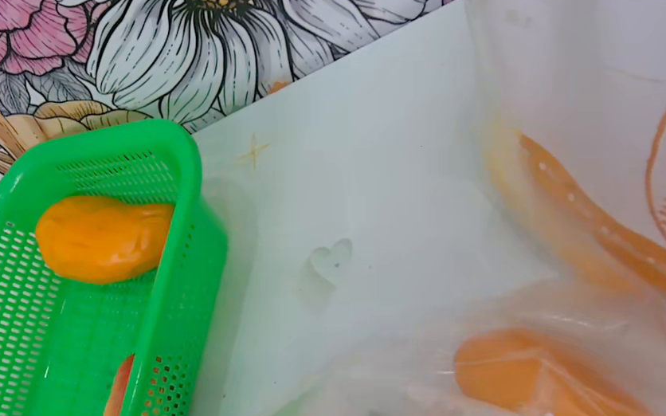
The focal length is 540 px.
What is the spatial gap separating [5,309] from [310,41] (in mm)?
358

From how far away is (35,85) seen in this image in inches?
18.24

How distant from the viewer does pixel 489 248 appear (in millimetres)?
357

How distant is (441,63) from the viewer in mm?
431

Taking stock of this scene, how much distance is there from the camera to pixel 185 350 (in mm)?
372

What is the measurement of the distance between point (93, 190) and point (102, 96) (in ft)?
0.264

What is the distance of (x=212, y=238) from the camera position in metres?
0.409

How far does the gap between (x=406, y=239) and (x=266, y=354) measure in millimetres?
126

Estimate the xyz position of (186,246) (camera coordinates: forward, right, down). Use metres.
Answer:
(0.360, -0.102, 0.025)

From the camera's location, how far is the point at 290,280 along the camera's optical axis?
40.7 cm

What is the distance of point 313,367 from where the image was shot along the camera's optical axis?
36.7cm

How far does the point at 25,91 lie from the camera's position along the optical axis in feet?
1.534

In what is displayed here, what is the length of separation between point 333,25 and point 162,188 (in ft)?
0.619

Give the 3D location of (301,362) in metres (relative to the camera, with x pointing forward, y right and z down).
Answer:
(0.373, -0.023, 0.103)

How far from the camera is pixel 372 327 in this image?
0.365 metres

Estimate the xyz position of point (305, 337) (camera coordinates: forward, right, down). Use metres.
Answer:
(0.380, -0.021, 0.088)

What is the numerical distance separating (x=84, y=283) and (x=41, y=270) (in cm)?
4.4

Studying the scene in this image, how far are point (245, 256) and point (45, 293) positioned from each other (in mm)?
223
